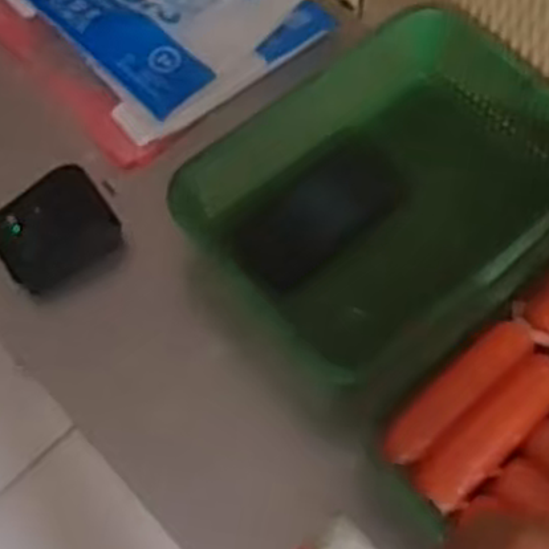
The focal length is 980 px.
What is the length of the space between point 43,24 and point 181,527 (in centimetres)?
54.6

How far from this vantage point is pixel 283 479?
864 millimetres

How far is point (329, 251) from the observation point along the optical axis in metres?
0.92

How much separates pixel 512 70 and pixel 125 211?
1.288ft

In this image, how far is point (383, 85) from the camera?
36.24 inches

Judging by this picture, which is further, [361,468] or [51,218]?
[51,218]

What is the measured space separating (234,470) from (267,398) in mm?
68

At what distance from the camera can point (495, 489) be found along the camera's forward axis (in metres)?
0.72

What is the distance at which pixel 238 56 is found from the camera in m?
1.02

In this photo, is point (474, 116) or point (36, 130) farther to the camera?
point (36, 130)

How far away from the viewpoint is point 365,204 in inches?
36.43

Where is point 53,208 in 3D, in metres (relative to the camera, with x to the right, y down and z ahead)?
(-0.207, -0.062, 0.919)

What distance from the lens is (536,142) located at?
2.925ft

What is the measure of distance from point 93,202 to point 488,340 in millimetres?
393

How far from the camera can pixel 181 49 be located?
101.3 cm

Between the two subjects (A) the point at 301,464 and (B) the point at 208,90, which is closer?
(A) the point at 301,464

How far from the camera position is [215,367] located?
89.7cm

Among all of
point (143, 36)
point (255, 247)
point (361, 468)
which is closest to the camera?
point (361, 468)

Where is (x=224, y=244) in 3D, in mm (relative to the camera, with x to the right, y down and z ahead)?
(-46, -28, 915)

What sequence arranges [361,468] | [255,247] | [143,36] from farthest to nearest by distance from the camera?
1. [143,36]
2. [255,247]
3. [361,468]

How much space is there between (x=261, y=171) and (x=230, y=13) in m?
0.21

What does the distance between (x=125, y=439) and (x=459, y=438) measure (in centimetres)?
31.6

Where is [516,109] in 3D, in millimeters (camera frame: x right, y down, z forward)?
(228, -155, 904)
